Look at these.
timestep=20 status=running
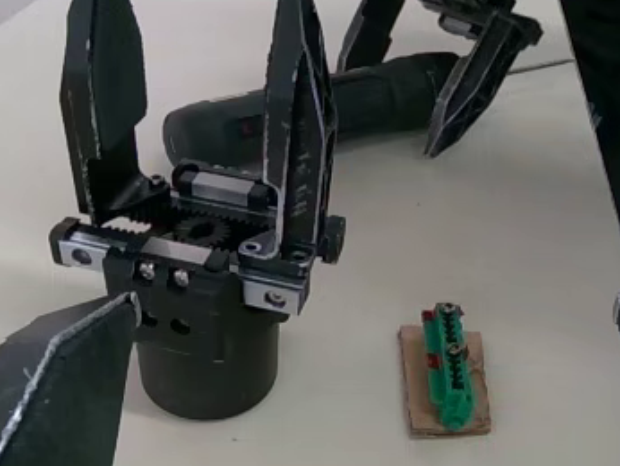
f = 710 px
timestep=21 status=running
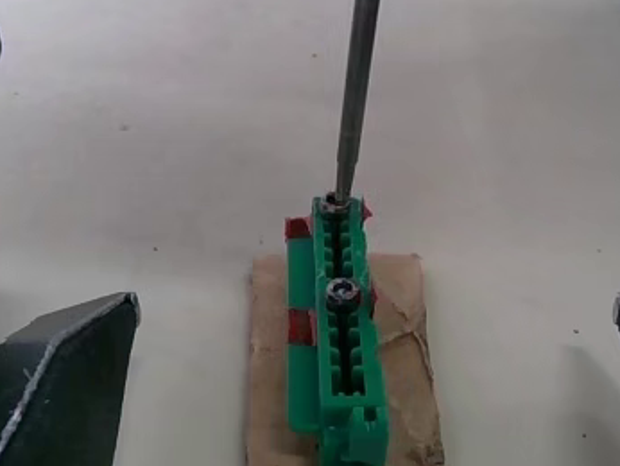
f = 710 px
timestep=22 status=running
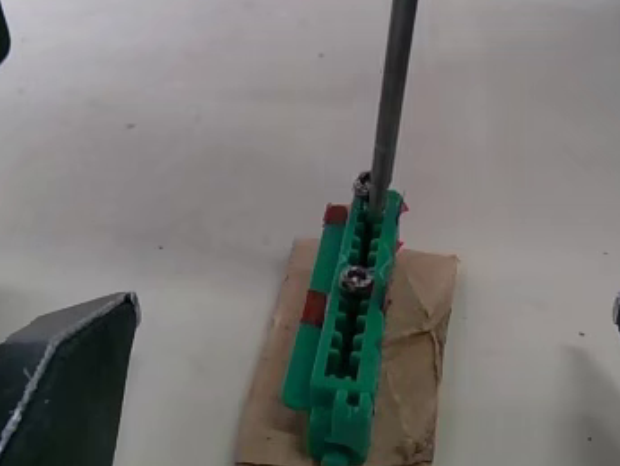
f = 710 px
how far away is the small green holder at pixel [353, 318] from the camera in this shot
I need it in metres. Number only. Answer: 0.102
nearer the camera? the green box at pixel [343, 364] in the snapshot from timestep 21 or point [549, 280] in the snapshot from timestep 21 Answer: green box at pixel [343, 364] in the snapshot from timestep 21
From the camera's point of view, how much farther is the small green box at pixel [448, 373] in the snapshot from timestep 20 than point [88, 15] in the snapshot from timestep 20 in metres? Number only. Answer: 0.057
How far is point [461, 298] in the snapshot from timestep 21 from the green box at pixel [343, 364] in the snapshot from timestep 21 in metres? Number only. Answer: 0.034
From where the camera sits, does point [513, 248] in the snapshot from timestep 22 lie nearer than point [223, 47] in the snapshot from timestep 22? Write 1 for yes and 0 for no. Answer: 1
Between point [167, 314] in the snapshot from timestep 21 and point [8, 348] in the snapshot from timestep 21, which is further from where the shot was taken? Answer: point [167, 314] in the snapshot from timestep 21
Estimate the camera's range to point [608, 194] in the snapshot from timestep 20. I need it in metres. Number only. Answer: 0.357
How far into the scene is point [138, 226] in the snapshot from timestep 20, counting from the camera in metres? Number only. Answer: 0.228
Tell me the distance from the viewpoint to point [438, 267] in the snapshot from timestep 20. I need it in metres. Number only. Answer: 0.301
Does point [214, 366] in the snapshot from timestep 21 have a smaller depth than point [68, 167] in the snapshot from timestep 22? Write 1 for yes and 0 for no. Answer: 1
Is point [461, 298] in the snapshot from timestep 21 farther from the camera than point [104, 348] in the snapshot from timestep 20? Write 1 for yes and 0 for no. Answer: 1
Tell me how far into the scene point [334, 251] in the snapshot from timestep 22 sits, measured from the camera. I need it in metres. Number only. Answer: 0.113
